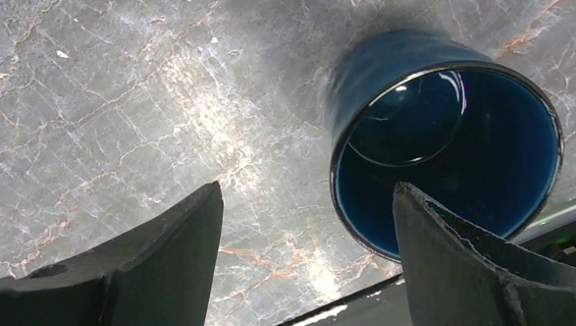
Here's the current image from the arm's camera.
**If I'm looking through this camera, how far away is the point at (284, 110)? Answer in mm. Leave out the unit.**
238

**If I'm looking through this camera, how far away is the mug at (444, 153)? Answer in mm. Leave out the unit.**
234

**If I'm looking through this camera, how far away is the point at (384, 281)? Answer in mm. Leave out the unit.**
296

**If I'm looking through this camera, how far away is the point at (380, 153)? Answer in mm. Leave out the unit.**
240

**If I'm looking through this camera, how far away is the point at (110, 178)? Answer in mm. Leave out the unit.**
259

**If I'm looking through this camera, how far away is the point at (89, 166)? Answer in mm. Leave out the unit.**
255

